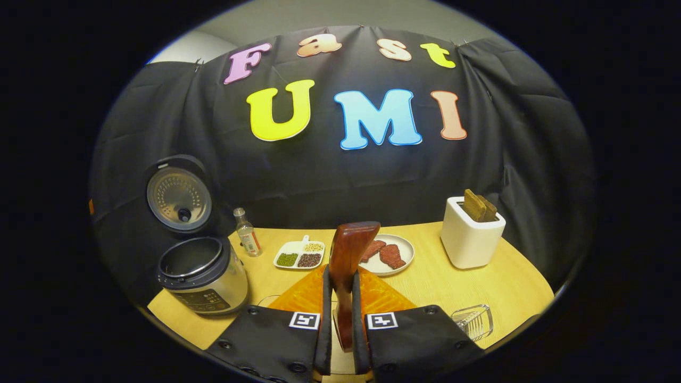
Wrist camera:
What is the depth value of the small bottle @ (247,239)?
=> 0.520 m.
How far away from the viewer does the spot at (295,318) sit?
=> 0.060 m.
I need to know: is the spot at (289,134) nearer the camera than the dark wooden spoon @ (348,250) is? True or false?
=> False.
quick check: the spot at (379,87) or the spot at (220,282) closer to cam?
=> The spot at (220,282).
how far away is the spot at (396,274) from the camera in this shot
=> 0.405 m.
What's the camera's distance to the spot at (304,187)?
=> 0.750 m.
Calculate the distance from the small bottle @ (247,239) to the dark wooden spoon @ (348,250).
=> 0.553 m.
